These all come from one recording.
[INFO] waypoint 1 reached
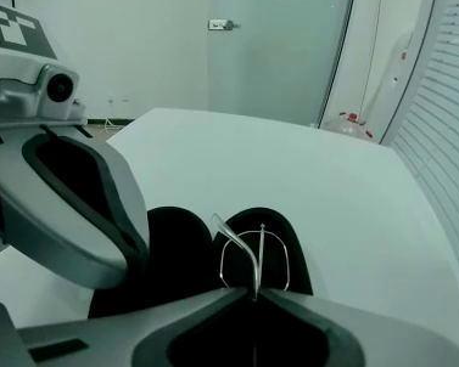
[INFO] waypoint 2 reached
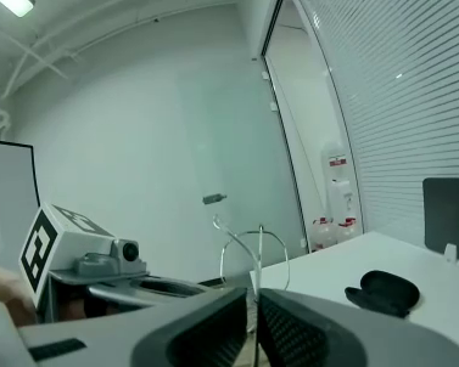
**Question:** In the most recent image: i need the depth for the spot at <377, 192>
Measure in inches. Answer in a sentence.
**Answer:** The spot at <377, 192> sits about 24.1 inches away.

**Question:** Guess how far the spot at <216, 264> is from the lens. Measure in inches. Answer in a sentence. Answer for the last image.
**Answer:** The depth is 64.0 inches.

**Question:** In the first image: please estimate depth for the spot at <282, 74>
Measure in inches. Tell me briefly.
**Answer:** Approximately 43.1 inches.

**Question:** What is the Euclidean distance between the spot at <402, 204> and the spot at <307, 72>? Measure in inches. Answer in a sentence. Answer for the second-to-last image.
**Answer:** It comes to 44.3 inches.

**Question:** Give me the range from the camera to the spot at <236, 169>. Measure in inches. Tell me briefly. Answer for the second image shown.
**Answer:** 64.0 inches.

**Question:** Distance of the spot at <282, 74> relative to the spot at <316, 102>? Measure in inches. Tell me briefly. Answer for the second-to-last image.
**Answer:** Roughly 11.8 inches.

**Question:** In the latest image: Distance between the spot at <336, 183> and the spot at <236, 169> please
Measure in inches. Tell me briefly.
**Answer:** About 40.3 inches apart.

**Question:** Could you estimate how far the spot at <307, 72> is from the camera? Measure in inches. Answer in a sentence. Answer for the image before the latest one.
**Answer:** I'd say 40.6 inches.

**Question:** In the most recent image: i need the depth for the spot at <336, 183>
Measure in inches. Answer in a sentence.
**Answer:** That's 65.8 inches.

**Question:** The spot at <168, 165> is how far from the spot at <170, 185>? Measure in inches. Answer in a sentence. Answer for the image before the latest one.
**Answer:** My estimate is 1.8 inches.

